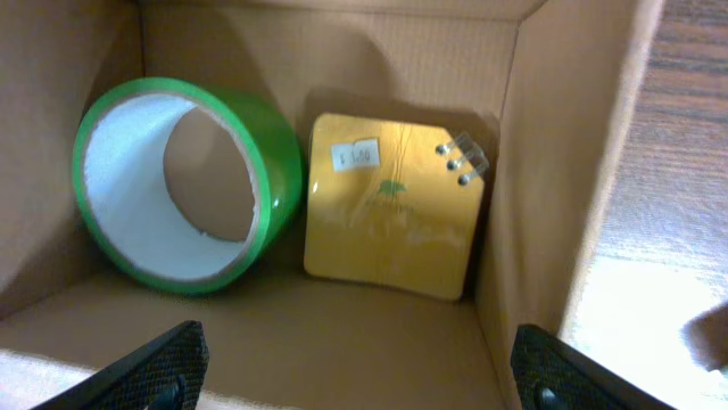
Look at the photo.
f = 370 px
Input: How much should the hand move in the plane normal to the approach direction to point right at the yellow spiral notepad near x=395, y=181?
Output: 1.6 cm right and 0.9 cm up
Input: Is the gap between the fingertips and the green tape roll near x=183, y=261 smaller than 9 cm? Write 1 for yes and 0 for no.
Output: 0
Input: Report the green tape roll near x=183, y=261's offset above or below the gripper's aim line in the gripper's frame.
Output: 2.7 cm down
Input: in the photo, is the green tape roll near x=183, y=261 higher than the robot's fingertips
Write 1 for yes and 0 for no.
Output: 1
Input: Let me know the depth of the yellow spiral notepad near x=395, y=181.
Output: 17.2 cm
